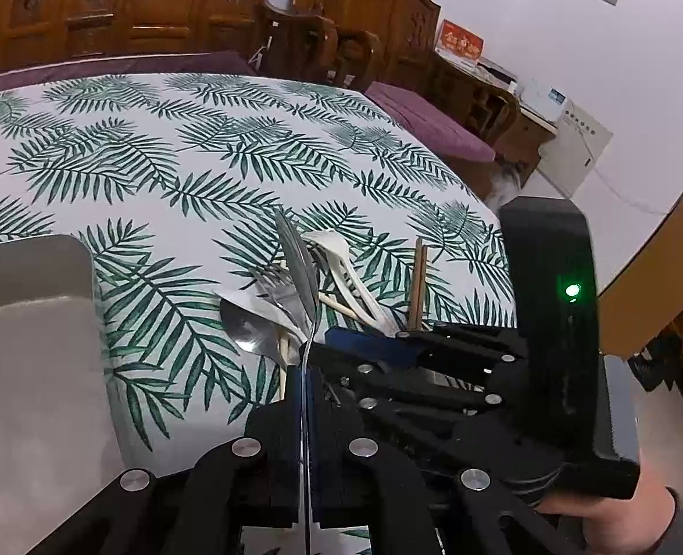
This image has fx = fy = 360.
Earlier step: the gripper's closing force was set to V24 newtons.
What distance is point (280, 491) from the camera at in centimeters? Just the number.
6.8
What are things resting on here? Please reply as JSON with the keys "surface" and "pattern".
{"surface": "cloth-covered table", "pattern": "green leaves on white"}
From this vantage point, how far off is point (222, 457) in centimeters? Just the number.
7.2
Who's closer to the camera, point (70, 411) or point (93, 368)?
point (70, 411)
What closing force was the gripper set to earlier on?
The closing force was set to V24 newtons.
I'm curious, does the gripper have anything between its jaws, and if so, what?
A shiny metal utensil
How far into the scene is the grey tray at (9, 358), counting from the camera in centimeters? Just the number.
14.0
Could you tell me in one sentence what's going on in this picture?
A black gripper holds a shiny metal utensil over a table with a leaf-patterned cloth, where a small pile of cutlery and chopsticks lies near a grey tray.
